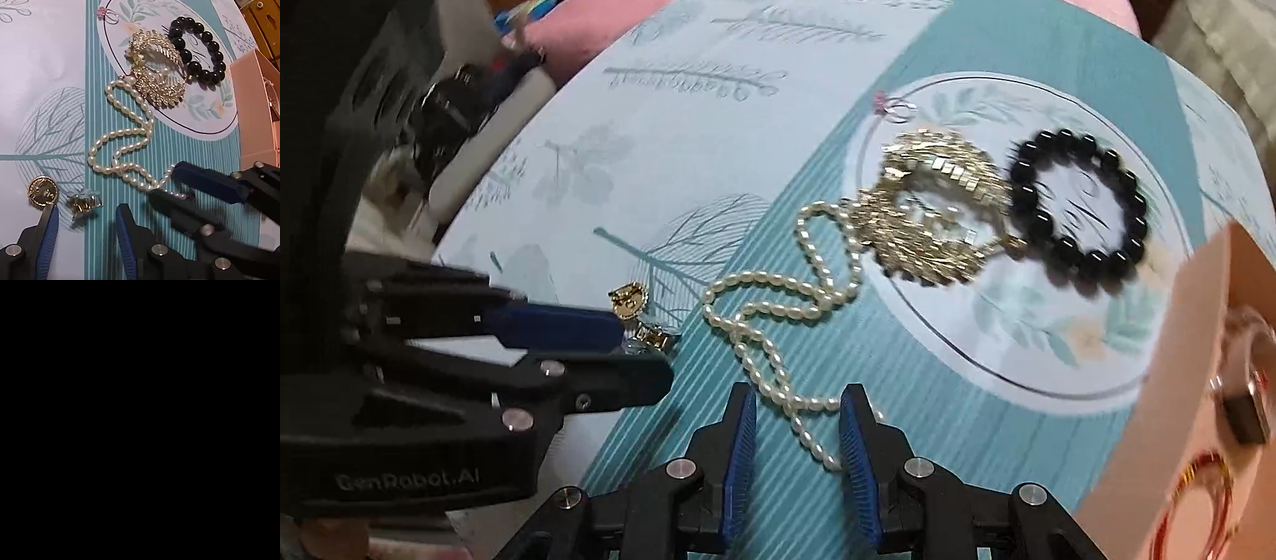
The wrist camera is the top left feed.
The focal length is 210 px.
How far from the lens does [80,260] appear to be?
12.3cm

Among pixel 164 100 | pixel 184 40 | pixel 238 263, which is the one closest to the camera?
pixel 238 263

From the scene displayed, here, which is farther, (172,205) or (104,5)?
(104,5)

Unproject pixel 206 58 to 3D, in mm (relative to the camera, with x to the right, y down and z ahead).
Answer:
(88, -101, 249)

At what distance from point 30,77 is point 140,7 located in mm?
157

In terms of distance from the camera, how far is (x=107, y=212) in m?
0.141

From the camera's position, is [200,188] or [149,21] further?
[149,21]

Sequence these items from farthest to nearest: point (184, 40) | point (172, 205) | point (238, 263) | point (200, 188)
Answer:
1. point (184, 40)
2. point (200, 188)
3. point (172, 205)
4. point (238, 263)

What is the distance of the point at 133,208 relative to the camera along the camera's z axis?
0.152 meters

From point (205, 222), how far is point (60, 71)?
0.468ft

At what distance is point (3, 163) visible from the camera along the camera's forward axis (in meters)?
0.112

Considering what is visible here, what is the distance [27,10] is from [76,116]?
0.110m

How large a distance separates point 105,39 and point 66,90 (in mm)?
66

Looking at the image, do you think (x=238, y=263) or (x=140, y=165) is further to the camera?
(x=140, y=165)

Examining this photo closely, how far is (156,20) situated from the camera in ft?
0.721

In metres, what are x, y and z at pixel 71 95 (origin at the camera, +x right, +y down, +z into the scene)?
(-0.048, -0.033, 0.146)

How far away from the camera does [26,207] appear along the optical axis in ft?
0.372

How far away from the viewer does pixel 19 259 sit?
63mm

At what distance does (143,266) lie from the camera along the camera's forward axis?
0.072 m

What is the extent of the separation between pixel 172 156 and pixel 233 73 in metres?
0.173

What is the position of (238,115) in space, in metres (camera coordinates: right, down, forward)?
(0.128, -0.032, 0.253)

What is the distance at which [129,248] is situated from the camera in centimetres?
8.2

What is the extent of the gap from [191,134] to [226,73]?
0.128 metres
